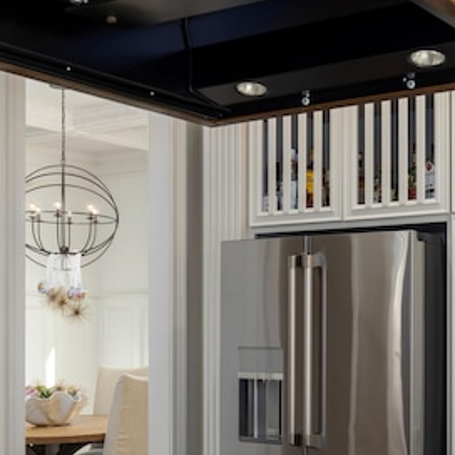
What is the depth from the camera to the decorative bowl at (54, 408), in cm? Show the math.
Opposite edges: (24, 405), (83, 405)
Physical size across the view ≈ 34.3 cm
Size in pixels = 83 − 24 = 59 px
Focal length ≈ 950 px
Depth = focal length × physical size / size in pixels = 950 × 34.3 / 59 = 552.3 cm
